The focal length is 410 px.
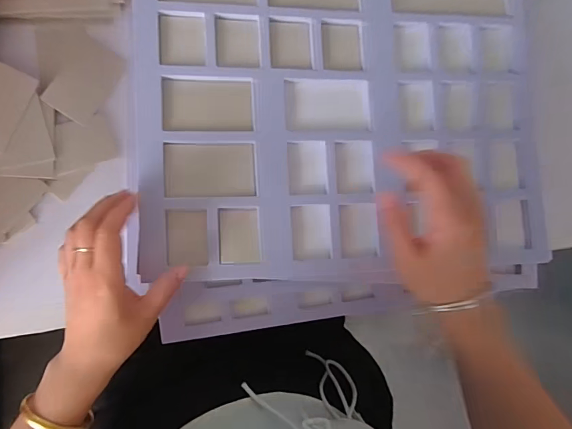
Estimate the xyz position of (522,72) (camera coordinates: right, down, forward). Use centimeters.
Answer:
(25.8, -15.7, 49.3)

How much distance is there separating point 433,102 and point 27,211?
1.476 feet

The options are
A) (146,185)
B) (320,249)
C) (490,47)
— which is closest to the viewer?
(146,185)

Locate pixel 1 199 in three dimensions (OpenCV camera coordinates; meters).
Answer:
(-0.299, -0.016, 0.400)

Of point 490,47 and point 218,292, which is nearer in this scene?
point 218,292

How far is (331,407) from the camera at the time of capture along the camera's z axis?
42.1 cm

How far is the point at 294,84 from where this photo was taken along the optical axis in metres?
0.433

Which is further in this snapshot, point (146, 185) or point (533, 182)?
point (533, 182)

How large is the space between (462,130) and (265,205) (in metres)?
0.232

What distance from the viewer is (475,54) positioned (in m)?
0.480

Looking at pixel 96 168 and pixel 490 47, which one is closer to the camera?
pixel 96 168

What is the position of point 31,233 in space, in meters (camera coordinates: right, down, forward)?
(-0.275, 0.020, 0.412)

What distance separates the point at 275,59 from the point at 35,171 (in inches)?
11.01

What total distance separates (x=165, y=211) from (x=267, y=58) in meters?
0.188

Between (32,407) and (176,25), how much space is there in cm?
36.9

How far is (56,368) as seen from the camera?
317mm

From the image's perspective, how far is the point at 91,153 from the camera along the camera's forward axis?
43.8 cm

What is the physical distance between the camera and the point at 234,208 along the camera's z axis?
403mm

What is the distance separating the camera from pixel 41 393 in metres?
0.309

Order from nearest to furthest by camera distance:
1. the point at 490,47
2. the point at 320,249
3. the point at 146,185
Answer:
the point at 146,185 → the point at 320,249 → the point at 490,47

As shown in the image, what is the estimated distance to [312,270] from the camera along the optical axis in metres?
0.413

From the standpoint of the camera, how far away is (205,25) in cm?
41.1
